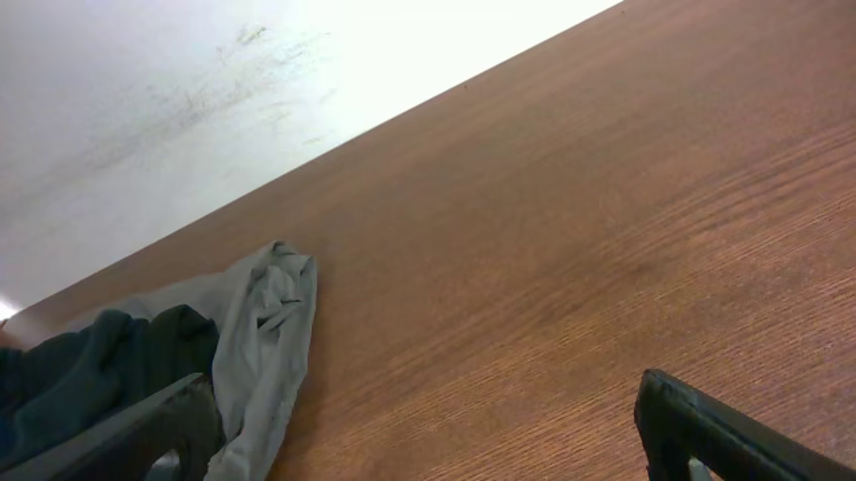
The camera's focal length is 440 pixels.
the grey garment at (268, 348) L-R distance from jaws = Left: 11.5 cm
